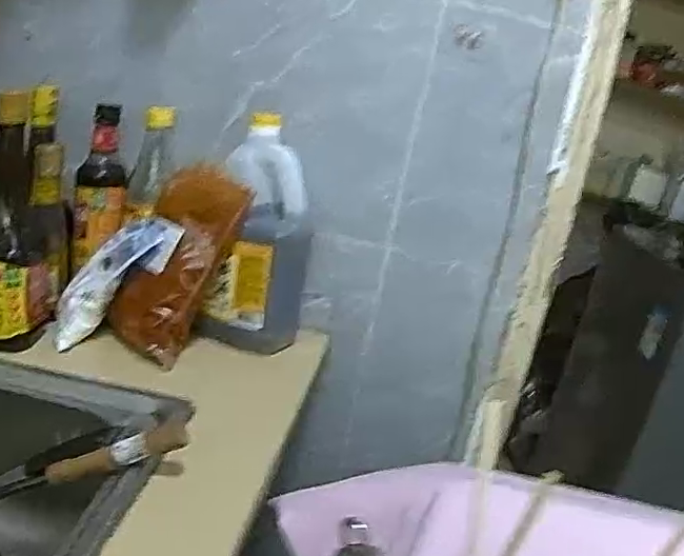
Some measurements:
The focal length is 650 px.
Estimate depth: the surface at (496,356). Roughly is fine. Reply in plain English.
The depth is 776 mm.
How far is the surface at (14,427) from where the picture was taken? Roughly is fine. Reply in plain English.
557 mm, roughly.
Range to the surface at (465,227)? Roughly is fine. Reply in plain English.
Estimated at 740 mm.
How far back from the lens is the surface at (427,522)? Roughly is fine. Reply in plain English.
I'd estimate 428 mm.
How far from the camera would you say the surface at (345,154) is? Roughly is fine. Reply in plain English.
Looks like 736 mm.
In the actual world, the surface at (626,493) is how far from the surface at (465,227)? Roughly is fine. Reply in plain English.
I get 792 mm.
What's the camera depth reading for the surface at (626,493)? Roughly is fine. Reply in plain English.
About 1183 mm.
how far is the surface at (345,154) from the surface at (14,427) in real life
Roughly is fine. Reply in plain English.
Approximately 454 mm.
